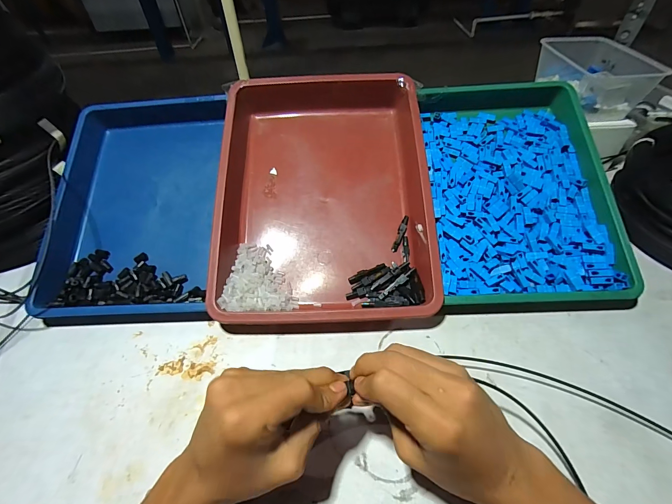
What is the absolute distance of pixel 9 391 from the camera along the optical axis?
34.7 centimetres

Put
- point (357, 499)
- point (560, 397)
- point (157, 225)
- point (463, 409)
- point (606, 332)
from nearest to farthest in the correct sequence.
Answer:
point (463, 409) < point (357, 499) < point (560, 397) < point (606, 332) < point (157, 225)

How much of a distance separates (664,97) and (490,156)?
1.374ft

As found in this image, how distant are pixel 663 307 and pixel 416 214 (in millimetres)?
305

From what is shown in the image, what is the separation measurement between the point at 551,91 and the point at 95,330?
70.0 cm

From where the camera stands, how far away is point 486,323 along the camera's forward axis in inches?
15.01

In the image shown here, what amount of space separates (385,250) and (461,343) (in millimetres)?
144

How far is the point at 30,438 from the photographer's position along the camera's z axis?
316 millimetres

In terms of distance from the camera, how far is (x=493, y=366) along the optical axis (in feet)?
1.139

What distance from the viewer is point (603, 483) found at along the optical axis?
0.274 meters

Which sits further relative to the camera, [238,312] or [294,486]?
[238,312]

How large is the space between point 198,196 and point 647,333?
1.921 ft

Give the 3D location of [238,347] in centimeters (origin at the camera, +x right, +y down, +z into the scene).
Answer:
(-11.3, 11.1, 37.5)

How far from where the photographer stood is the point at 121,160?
48.6 centimetres

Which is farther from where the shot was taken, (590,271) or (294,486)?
(590,271)

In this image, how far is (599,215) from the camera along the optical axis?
412 mm

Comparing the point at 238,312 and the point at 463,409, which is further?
the point at 238,312

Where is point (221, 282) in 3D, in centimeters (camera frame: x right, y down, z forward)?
(-13.6, 3.6, 38.1)

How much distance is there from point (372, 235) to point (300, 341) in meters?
0.168

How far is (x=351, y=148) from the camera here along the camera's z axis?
0.481m

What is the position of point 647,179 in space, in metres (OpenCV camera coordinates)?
(0.403, -0.095, 0.421)

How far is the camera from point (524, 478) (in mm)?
202

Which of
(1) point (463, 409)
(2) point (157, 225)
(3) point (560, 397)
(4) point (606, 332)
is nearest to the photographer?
(1) point (463, 409)
